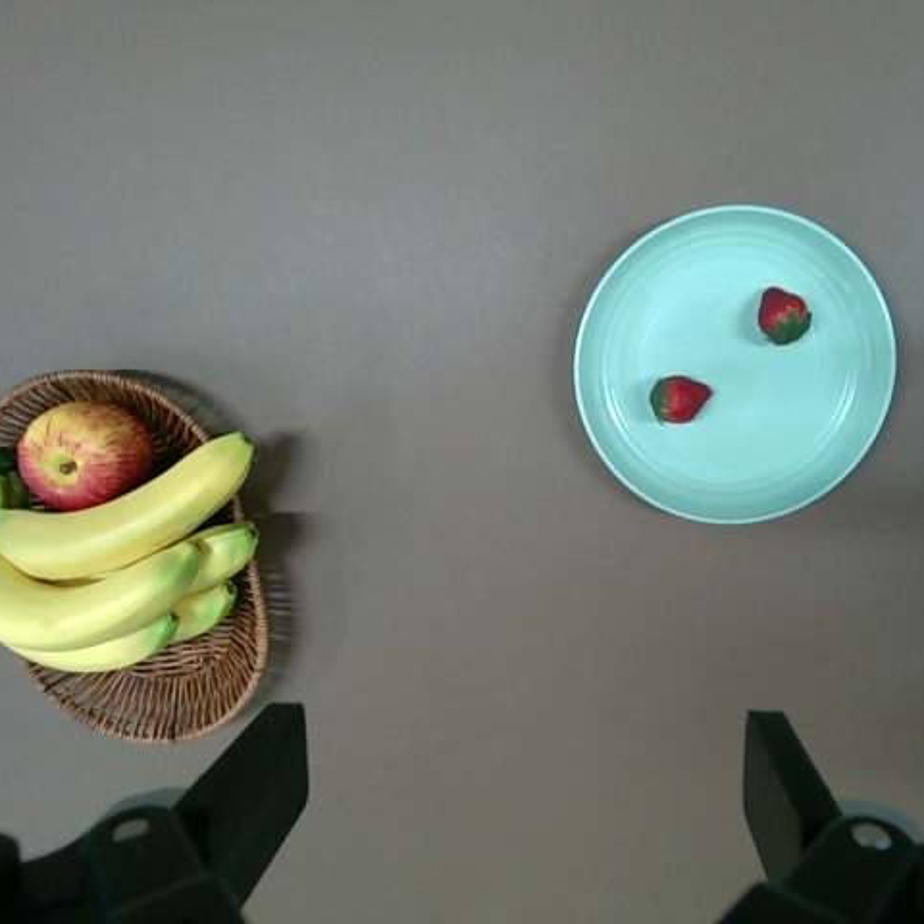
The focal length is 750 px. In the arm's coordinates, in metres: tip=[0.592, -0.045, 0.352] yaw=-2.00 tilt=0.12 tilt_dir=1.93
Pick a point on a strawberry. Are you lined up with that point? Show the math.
Strawberry: pixel (676, 399)
Spot straight below the gripper: (603, 470)
Gap right in the picture ≈ 0.048 m
Gap up in the picture ≈ 0.051 m
Picture right, in the arm's axes = (cos(yaw), sin(yaw)) = (cos(-2.00), sin(-2.00)) = (-0.416, -0.909)
Picture up, in the arm's axes = (-sin(yaw), cos(yaw)) = (0.909, -0.416)
Move = gap right × picture right + gap up × picture up = 0.048 × (-0.416, -0.909) + 0.051 × (0.909, -0.416) = (0.026, -0.065) m
Goal = tip + move = (0.592, -0.045) + (0.026, -0.065) = (0.618, -0.110) m
Distance to move = √(0.026² + (-0.065)²) = 0.070 m
Lined up (within 0.02 m)? 0.070 ≥ 0.02, so no
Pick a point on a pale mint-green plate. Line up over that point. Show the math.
Pale mint-green plate: pixel (792, 414)
Spot straight below the gripper: (603, 470)
Gap right in the picture ≈ 0.124 m
Gap up in the picture ≈ 0.037 m
Picture right, in the arm's axes = (cos(yaw), sin(yaw)) = (cos(-2.00), sin(-2.00)) = (-0.416, -0.909)
Picture up, in the arm's axes = (-sin(yaw), cos(yaw)) = (0.909, -0.416)
Move = gap right × picture right + gap up × picture up = 0.124 × (-0.416, -0.909) + 0.037 × (0.909, -0.416) = (-0.018, -0.128) m
Goal = tip + move = (0.592, -0.045) + (-0.018, -0.128) = (0.574, -0.173) m
Distance to move = √((-0.018)² + (-0.128)²) = 0.129 m
Lined up before the move (within 0.02 m)? 0.129 ≥ 0.02, so no
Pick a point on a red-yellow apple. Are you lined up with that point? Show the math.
Red-yellow apple: pixel (81, 453)
Spot straight below the gripper: (603, 470)
Gap right in the picture ≈ -0.325 m
Gap up in the picture ≈ 0.026 m
Picture right, in the arm's axes = (cos(yaw), sin(yaw)) = (cos(-2.00), sin(-2.00)) = (-0.416, -0.909)
Picture up, in the arm's axes = (-sin(yaw), cos(yaw)) = (0.909, -0.416)
Move = gap right × picture right + gap up × picture up = -0.325 × (-0.416, -0.909) + 0.026 × (0.909, -0.416) = (0.159, 0.285) m
Goal = tip + move = (0.592, -0.045) + (0.159, 0.285) = (0.751, 0.240) m
Distance to move = √(0.159² + 0.285²) = 0.326 m
Lined up (within 0.02 m)? 0.326 ≥ 0.02, so no
